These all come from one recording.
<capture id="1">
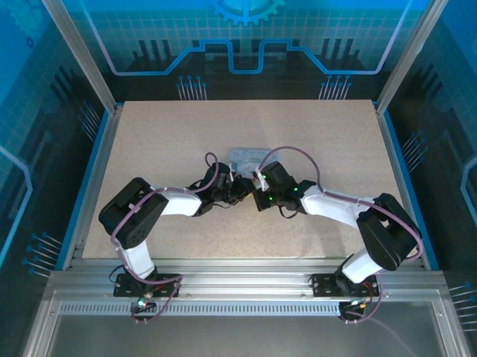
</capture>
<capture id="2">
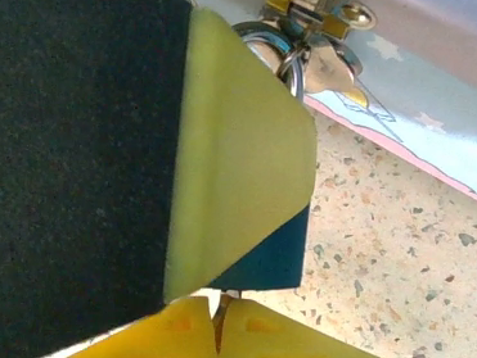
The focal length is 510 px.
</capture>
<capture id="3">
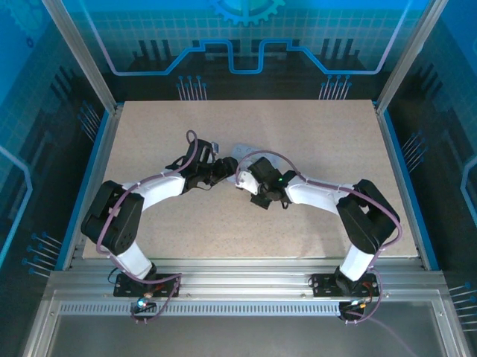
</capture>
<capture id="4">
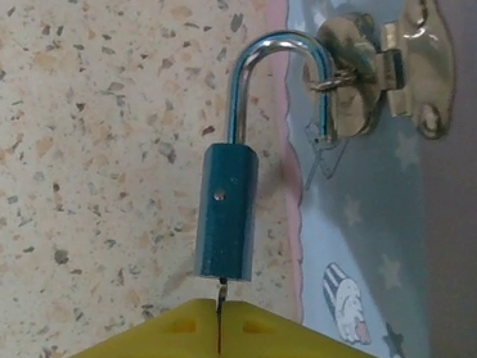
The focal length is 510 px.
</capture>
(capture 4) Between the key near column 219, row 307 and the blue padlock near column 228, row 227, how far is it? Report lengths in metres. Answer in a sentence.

The estimated distance from the key near column 219, row 307 to the blue padlock near column 228, row 227 is 0.014 metres.

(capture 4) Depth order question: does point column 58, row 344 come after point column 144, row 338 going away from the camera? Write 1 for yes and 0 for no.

1

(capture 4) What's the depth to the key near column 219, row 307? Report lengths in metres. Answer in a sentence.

The camera is separated from the key near column 219, row 307 by 0.088 metres.

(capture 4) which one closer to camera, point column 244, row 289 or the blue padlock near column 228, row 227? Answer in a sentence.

Between point column 244, row 289 and the blue padlock near column 228, row 227, the one closer to the camera is the blue padlock near column 228, row 227.

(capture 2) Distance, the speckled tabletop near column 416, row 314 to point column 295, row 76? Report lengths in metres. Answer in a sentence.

Between the speckled tabletop near column 416, row 314 and point column 295, row 76, the distance is 0.085 metres.

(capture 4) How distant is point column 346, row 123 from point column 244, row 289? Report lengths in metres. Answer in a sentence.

In the real scene, point column 244, row 289 and point column 346, row 123 are separated by 0.063 metres, point to point.

